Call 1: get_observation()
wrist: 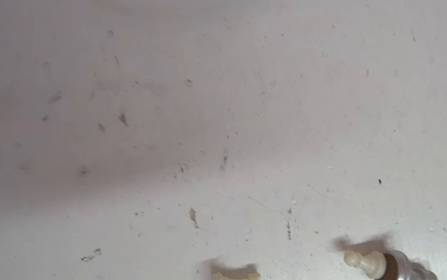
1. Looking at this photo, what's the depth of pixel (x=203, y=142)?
20.1 centimetres
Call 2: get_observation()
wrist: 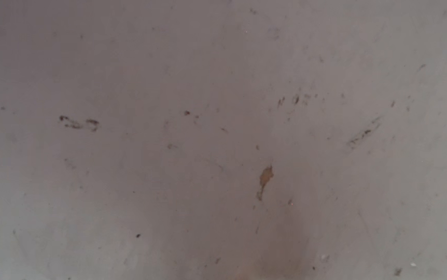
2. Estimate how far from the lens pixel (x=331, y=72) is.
10.7 centimetres
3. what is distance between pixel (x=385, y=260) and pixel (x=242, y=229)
5.0 centimetres
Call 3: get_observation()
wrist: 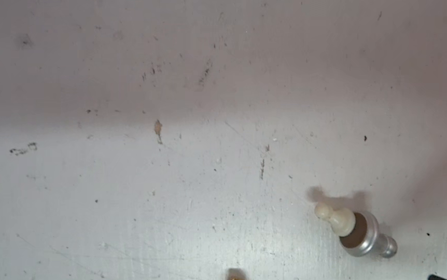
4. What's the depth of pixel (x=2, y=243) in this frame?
18.1 centimetres
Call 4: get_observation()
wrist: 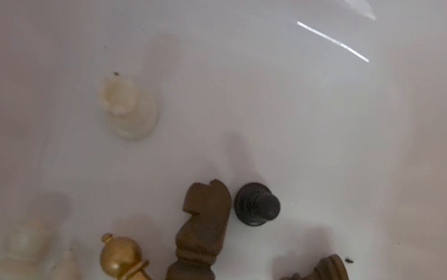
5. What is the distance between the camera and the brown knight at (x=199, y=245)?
11.9 centimetres
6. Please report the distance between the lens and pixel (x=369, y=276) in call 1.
18.7 centimetres
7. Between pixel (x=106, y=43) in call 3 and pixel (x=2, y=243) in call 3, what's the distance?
10.2 centimetres
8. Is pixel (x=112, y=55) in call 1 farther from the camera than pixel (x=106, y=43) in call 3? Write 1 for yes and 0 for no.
1
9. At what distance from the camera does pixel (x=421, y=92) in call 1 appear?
19.8 centimetres
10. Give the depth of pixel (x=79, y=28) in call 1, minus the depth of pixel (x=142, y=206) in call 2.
8.8 centimetres
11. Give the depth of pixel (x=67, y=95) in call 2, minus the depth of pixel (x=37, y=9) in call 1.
-8.9 centimetres
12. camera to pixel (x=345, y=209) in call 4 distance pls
14.0 centimetres
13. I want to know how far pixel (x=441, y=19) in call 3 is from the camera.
18.6 centimetres
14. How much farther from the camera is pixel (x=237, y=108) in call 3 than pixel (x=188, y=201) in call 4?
5.9 centimetres
